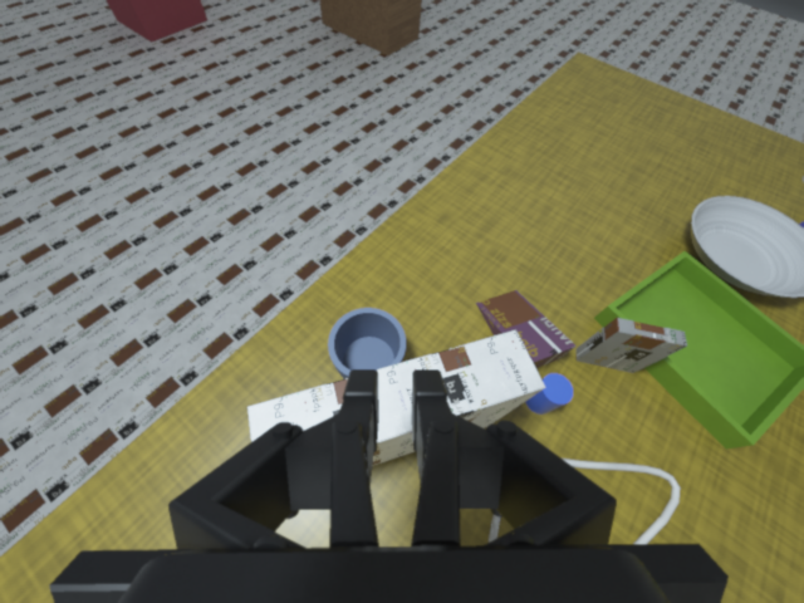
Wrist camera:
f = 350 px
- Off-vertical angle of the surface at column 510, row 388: 90°
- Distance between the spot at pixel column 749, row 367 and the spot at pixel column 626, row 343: 17.1 cm
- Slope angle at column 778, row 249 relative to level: 39°
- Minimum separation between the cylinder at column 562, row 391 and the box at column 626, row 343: 4.9 cm
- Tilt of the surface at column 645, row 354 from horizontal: 90°
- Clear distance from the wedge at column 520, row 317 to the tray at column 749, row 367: 6.5 cm
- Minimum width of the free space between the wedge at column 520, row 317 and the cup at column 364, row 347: 10.2 cm
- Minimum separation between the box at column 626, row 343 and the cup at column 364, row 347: 18.0 cm
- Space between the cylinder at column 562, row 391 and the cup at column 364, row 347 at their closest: 12.3 cm
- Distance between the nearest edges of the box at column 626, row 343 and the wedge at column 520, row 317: 1.7 cm
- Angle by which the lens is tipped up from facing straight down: 30°
